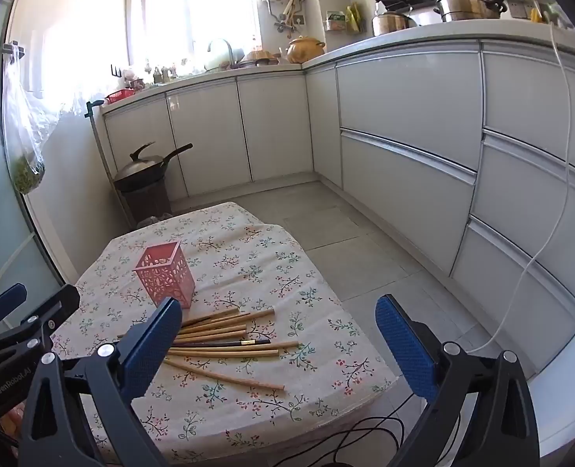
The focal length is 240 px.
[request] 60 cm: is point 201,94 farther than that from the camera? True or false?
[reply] True.
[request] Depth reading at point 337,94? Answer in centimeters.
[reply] 94.4 cm.
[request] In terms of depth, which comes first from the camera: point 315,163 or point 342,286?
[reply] Point 342,286.
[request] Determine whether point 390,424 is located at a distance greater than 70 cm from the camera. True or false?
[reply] False.
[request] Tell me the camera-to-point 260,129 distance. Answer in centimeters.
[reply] 129.5 cm.
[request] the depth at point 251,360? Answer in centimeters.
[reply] 29.8 cm.
